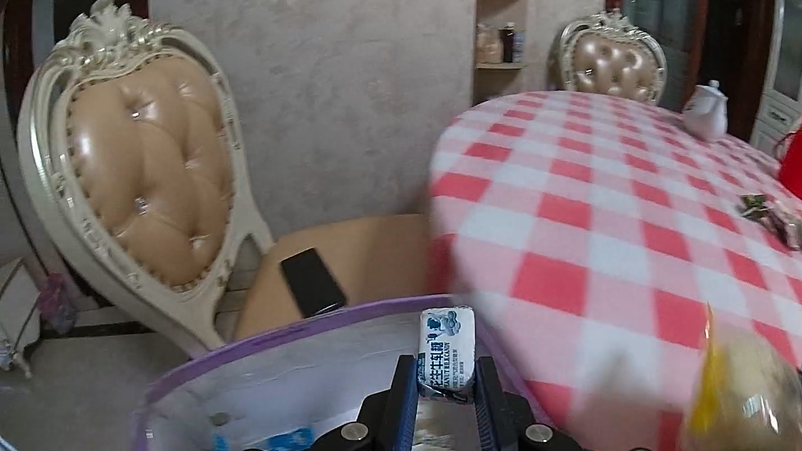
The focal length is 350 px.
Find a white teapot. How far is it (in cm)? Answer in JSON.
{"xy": [706, 110], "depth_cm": 57.7}
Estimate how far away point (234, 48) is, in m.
0.690
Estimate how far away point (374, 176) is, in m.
1.082
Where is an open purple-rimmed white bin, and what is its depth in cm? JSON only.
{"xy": [186, 383], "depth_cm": 17.3}
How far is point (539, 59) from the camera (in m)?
1.206
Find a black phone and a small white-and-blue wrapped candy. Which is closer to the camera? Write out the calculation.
Black phone: pixel (312, 282), depth ≈ 55.8 cm
Small white-and-blue wrapped candy: pixel (447, 355), depth ≈ 11.8 cm
Depths: 11.8 < 55.8
Closer: small white-and-blue wrapped candy
